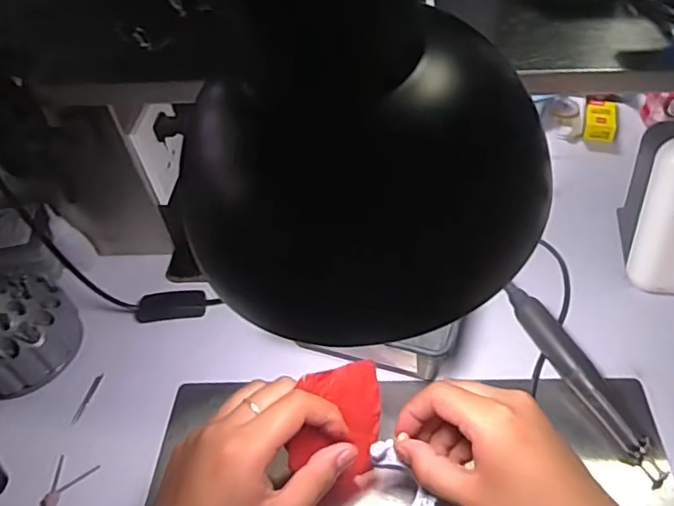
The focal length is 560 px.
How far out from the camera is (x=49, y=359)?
0.518m

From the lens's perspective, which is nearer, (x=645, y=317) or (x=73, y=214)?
(x=645, y=317)

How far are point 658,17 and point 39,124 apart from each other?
48.2cm

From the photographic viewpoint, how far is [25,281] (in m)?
0.512

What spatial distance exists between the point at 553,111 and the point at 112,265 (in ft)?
1.863

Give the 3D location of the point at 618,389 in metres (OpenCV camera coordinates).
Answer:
(0.242, 0.115, 0.462)

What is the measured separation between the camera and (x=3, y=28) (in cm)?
36.4

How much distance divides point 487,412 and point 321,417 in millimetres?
105

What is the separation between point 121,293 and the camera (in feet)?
2.111

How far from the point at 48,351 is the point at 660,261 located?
1.782 feet

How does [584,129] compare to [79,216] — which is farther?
[584,129]

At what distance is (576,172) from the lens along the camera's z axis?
0.644m

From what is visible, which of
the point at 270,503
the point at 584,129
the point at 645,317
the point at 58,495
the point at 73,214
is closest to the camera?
the point at 270,503

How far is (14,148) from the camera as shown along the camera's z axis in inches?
16.75

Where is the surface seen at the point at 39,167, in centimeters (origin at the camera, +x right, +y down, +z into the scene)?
(-22.4, -6.7, 45.0)

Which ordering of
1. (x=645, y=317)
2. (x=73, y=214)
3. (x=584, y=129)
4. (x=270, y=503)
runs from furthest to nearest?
(x=584, y=129)
(x=73, y=214)
(x=645, y=317)
(x=270, y=503)

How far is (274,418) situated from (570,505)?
17.9cm

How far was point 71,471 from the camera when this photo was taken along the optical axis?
0.469 m

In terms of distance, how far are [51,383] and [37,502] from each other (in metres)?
0.106

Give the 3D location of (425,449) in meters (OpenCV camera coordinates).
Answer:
(0.061, 0.128, 0.372)

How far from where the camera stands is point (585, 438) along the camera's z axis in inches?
17.42

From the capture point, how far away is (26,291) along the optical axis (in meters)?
0.510
